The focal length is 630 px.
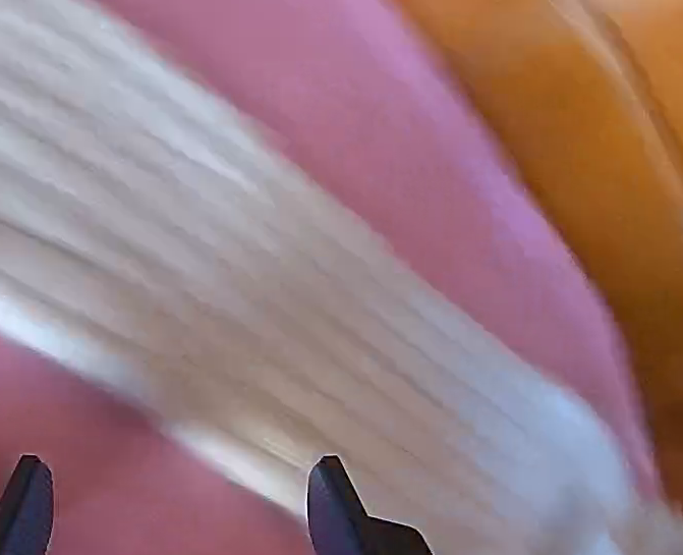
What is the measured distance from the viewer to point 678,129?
444 millimetres

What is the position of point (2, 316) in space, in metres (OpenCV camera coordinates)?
(-0.076, 0.008, 0.126)

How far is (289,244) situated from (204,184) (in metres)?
0.039

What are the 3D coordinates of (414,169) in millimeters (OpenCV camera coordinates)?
(42, -59, 343)

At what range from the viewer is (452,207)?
36.5 centimetres

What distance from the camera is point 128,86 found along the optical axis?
0.621 ft

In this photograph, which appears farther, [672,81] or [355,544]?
[672,81]

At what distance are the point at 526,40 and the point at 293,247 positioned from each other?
0.339m

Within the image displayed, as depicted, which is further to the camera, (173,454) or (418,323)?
(418,323)

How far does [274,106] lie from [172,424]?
5.92 inches

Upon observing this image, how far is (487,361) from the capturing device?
0.309 meters

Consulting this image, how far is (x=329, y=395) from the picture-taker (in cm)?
20.7

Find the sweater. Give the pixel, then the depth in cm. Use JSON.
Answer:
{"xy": [20, 168], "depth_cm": 14.4}

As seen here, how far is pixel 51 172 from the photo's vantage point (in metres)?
0.151

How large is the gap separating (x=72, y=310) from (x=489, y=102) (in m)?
0.427

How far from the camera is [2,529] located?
0.263 feet

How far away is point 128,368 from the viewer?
14.9cm

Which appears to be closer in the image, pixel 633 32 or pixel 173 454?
pixel 173 454
